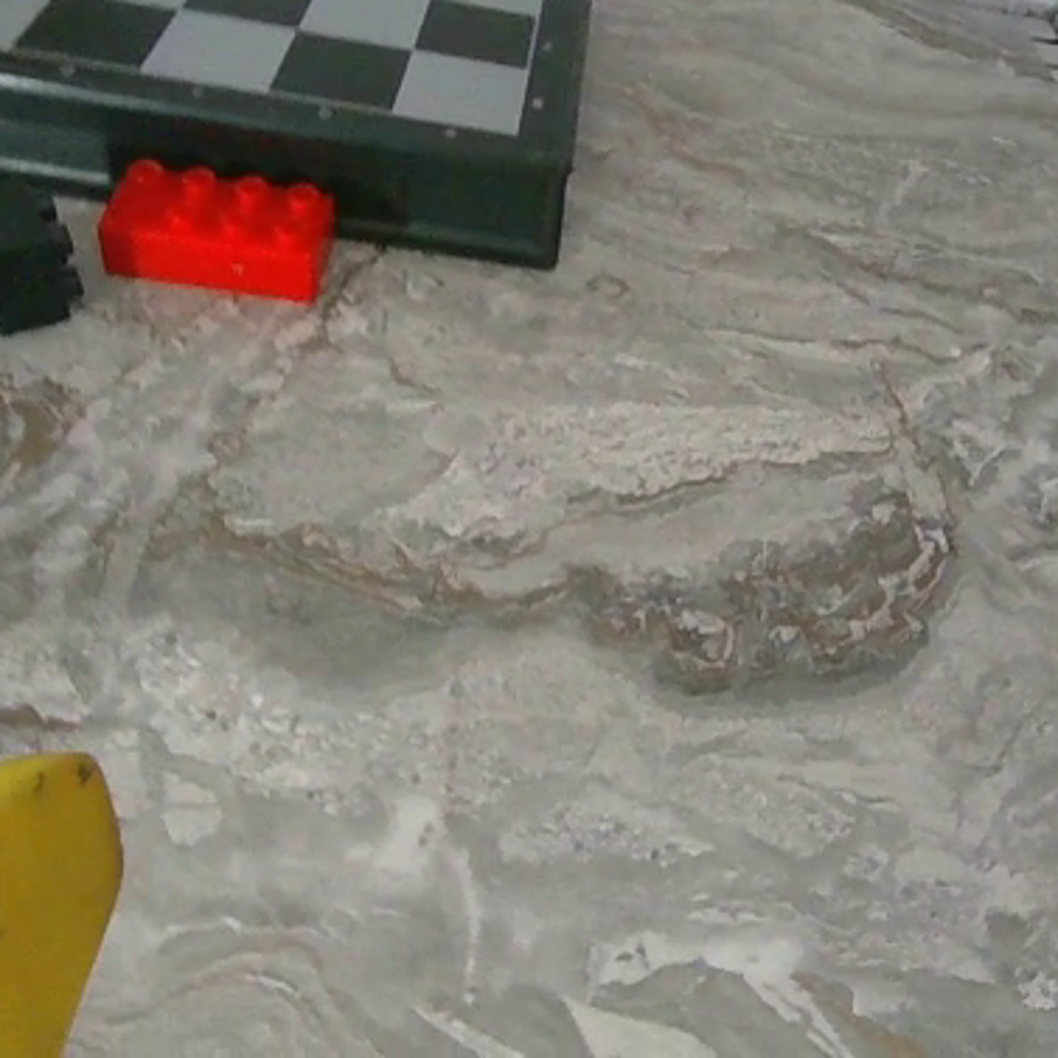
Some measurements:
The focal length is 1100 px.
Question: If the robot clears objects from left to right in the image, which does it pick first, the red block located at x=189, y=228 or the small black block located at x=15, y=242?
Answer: the small black block

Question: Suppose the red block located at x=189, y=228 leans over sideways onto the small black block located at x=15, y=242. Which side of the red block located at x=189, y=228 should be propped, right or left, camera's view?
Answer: left

